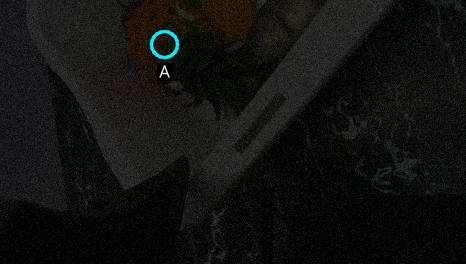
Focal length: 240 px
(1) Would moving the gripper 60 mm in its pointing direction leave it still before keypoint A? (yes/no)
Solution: yes
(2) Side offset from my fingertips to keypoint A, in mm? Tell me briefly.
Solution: Looks like 55 mm to the left.
